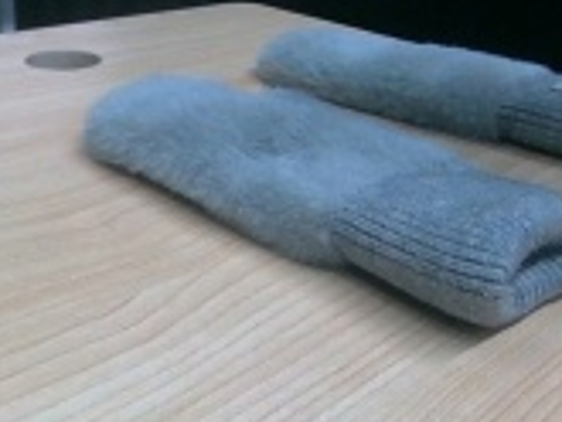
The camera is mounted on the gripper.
distance camera pixel (131, 325)
Report lengths in cm. Answer: 22.2 cm.
What is the distance between the camera and pixel (318, 165)? Report lengths in cm. Answer: 28.8 cm.
What's the range from the camera to pixel (468, 277)? Report lengths in cm. Answer: 22.6 cm.
How far back is pixel (366, 79) relative to pixel (168, 294), as seen by the camera? Report lengths in cm. Answer: 17.8 cm.
How far does the camera sit from pixel (556, 229)? Report lengths in cm. Answer: 24.6 cm.
